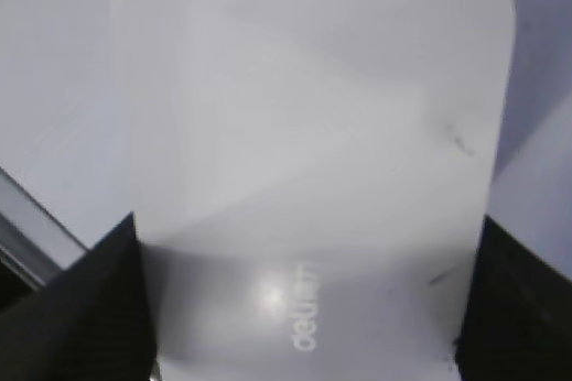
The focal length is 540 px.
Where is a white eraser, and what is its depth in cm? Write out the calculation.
Pixel: (312, 152)
Edges: (130, 164), (493, 164)
Span in pixels = 493 - 130 = 363 px
Actual span ≈ 6.0 cm
Depth = focal length · actual span / span in pixels = 540 · 6.0 / 363 = 8.9 cm
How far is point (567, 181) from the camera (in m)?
0.131
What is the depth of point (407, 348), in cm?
10.2
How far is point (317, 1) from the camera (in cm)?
8.2
